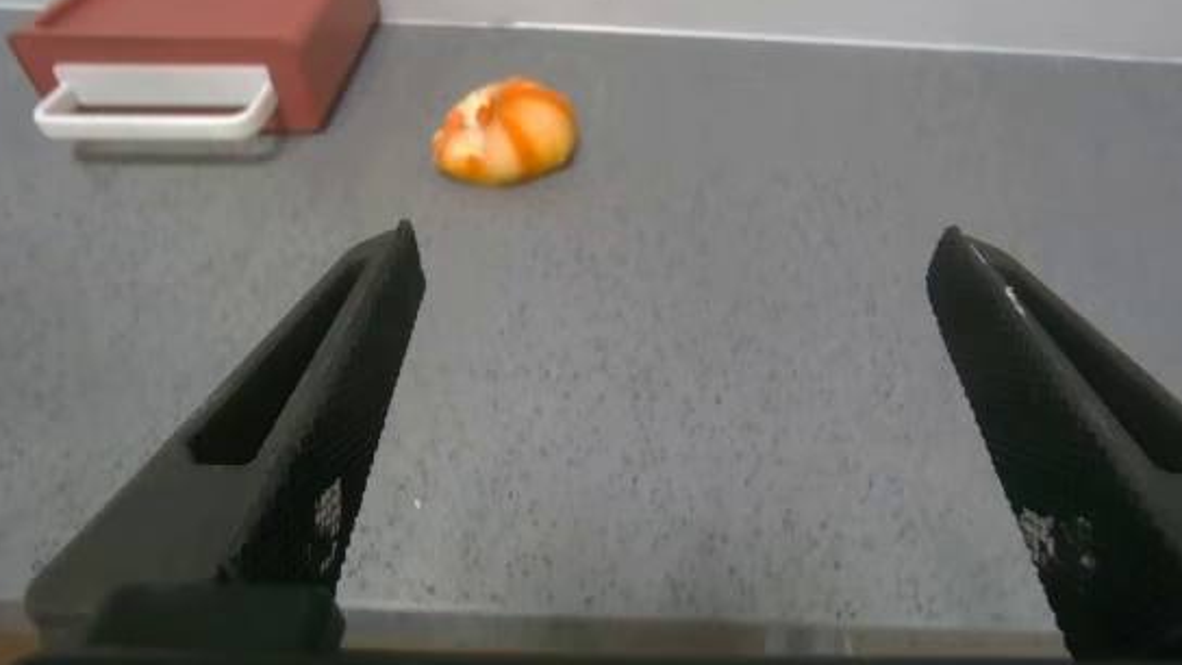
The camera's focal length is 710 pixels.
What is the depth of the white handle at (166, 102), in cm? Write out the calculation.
Physical size ≈ 15.7 cm
Edges: (42, 101), (274, 104)
Size in pixels = √((274 − 42)² + (104 − 101)²) = 232 px
Distance = focal length × physical size / size in pixels = 710 × 15.7 / 232 = 48.0 cm
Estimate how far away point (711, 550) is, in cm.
31.5
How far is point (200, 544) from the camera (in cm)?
6.6
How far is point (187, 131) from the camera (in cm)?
47.5
